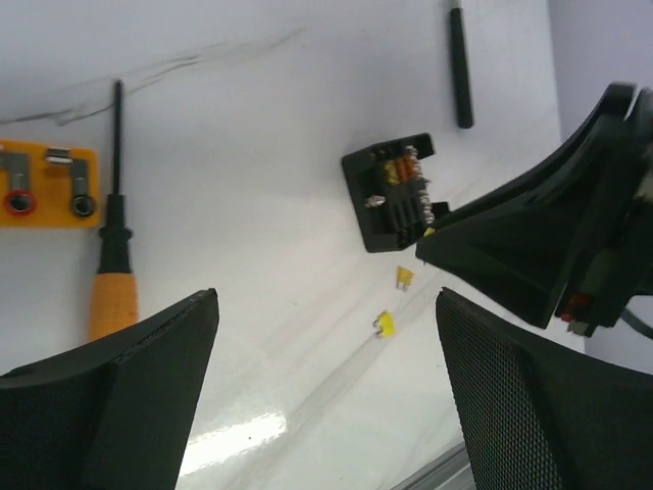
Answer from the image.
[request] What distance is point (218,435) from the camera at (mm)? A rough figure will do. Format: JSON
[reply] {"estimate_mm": 238}
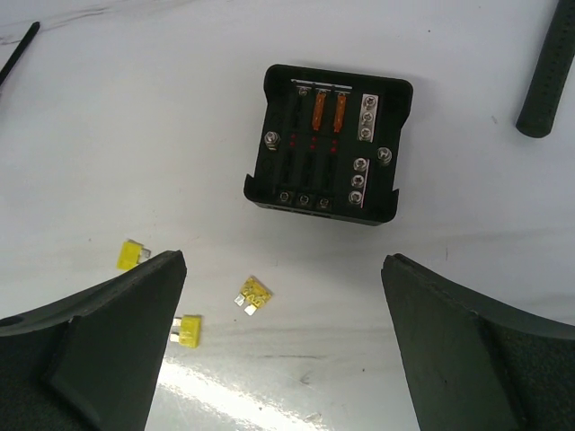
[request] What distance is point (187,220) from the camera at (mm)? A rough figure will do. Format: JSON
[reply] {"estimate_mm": 241}
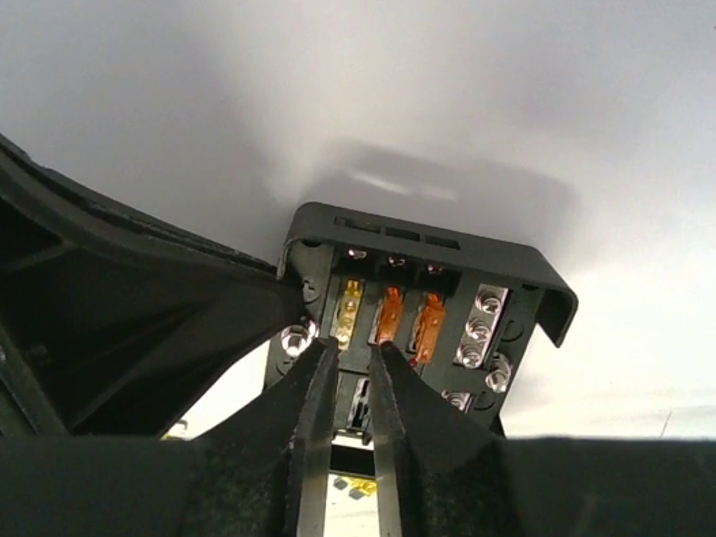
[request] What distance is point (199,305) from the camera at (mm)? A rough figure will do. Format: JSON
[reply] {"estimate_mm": 139}
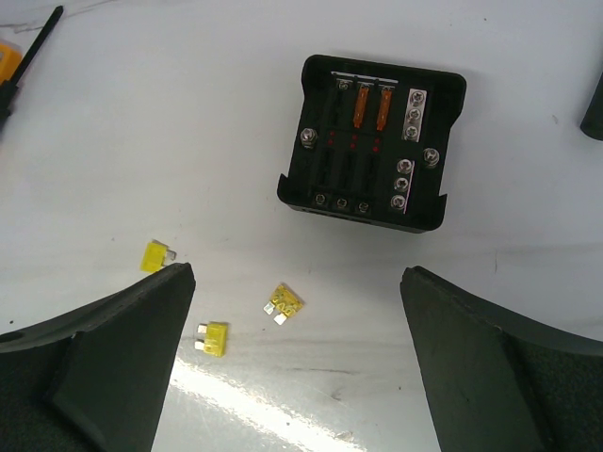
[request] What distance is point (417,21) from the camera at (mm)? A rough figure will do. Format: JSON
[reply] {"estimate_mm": 232}
